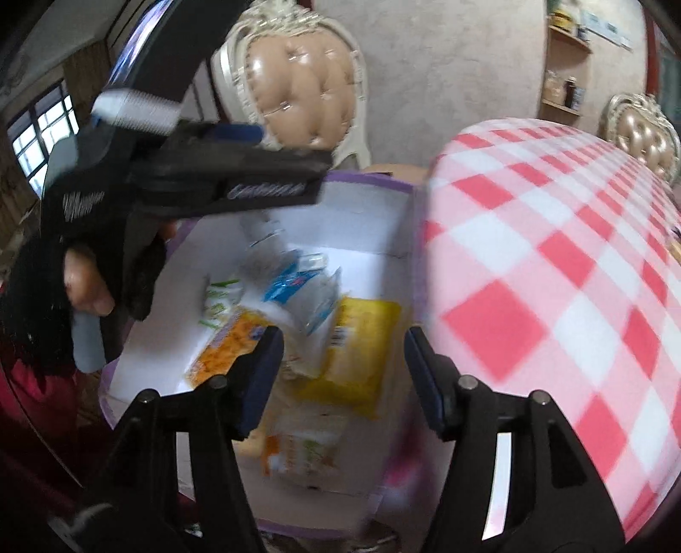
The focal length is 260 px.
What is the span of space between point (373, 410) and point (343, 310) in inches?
4.10

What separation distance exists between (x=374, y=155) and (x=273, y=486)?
1.290 metres

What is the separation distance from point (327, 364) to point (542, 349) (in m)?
0.173

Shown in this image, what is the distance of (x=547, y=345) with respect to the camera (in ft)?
0.366

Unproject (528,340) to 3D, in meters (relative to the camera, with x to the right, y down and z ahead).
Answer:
(0.105, 0.042, 0.116)

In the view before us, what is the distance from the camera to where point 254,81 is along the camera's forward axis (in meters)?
0.444

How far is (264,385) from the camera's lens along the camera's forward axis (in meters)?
0.086

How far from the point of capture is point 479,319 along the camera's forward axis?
0.430ft

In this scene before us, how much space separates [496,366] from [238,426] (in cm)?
12.0

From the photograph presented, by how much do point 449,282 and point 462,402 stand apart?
95 mm

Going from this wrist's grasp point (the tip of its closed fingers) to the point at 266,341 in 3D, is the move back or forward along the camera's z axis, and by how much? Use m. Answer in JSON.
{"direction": "back", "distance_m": 0.027}

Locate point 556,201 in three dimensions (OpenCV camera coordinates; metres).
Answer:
(0.233, -0.072, 0.207)

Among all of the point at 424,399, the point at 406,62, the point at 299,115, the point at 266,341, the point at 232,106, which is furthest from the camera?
the point at 406,62

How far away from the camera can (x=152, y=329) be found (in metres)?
0.233

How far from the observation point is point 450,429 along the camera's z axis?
5.9 centimetres

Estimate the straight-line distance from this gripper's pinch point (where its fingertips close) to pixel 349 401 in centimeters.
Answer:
11.1

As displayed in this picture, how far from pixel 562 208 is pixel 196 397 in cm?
32.4

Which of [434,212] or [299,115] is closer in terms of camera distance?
[434,212]

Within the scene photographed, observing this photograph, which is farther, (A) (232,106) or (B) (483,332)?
(A) (232,106)

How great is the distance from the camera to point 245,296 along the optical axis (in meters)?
0.283

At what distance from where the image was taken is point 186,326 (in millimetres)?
266

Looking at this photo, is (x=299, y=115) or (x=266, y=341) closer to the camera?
(x=266, y=341)

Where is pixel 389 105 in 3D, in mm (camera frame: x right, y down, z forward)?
(204, -710, 975)

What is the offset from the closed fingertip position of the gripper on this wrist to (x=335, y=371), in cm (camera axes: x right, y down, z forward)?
(-0.7, 5.4, 8.7)

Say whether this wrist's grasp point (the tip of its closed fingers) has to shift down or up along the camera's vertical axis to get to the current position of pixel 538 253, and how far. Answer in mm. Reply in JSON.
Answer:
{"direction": "up", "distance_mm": 47}

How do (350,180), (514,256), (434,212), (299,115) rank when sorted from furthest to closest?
(299,115) → (350,180) → (434,212) → (514,256)

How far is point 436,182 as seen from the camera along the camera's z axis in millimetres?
233
